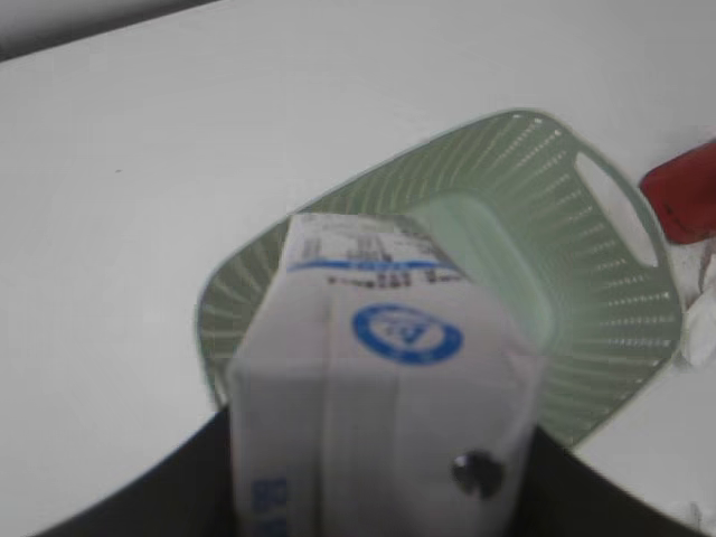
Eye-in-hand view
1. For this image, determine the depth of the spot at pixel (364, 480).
approx. 67 millimeters
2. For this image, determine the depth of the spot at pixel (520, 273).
approx. 347 millimeters
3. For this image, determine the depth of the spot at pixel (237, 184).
approx. 334 millimeters
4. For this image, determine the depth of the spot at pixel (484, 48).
approx. 378 millimeters
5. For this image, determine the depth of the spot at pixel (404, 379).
approx. 64 millimeters
